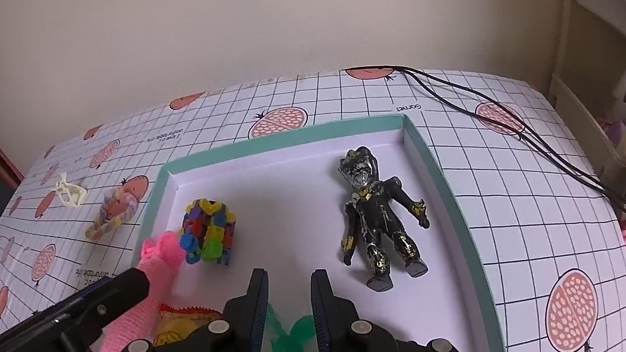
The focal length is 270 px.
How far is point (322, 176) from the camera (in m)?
0.22
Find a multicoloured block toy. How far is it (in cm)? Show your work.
Location: (209, 231)
Endpoints: (203, 261), (211, 199)
Span in the image = √((211 − 203)² + (261 − 199)²) = 63 px
Physical span ≈ 4.3 cm
Distance from the camera = focal length × physical span ÷ span in the image = 270 × 4.3 ÷ 63 = 18.4 cm
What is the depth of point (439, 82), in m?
0.27
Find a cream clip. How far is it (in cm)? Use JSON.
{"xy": [70, 192], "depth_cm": 29.4}
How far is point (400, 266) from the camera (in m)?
0.16
